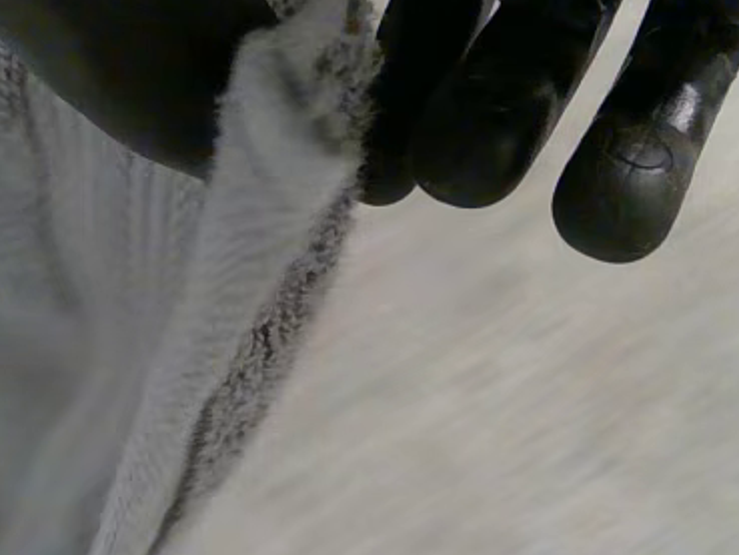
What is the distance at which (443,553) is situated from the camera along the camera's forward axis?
1.677 feet

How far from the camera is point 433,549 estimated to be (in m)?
0.512

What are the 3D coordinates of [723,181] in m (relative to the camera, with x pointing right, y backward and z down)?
(0.242, -0.537, -0.066)

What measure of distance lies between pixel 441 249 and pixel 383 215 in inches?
1.90

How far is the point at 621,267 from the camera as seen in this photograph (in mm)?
535

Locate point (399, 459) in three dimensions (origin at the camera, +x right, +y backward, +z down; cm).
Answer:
(2.0, -52.7, 12.1)

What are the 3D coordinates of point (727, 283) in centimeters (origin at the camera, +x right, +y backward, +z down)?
(23.8, -52.4, 0.4)

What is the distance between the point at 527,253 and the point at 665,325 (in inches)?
4.02

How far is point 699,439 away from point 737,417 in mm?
28

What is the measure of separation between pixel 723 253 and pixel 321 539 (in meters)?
0.329

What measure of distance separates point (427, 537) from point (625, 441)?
0.143 m

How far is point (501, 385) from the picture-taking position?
528 millimetres

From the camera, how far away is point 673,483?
1.648 feet

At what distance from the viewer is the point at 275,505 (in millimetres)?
531

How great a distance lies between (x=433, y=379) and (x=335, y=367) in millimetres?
68

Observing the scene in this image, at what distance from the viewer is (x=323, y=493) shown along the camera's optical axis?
52.9 centimetres

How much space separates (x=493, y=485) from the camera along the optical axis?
51.6 centimetres

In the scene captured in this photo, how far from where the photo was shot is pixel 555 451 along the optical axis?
516 millimetres
